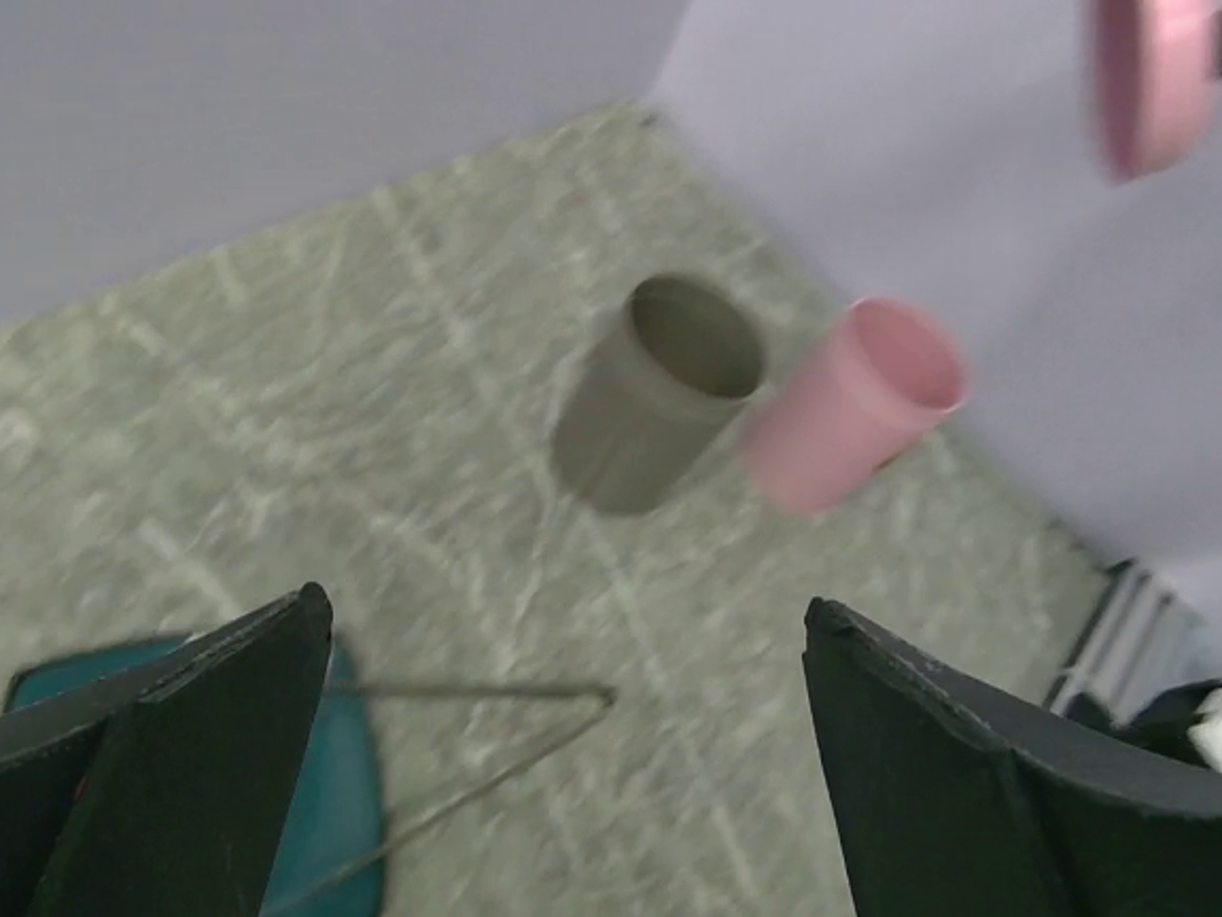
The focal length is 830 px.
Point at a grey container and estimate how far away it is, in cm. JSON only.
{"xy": [665, 408], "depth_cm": 51.5}
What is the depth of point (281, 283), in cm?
62.6
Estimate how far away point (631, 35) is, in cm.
80.9
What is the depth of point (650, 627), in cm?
60.3
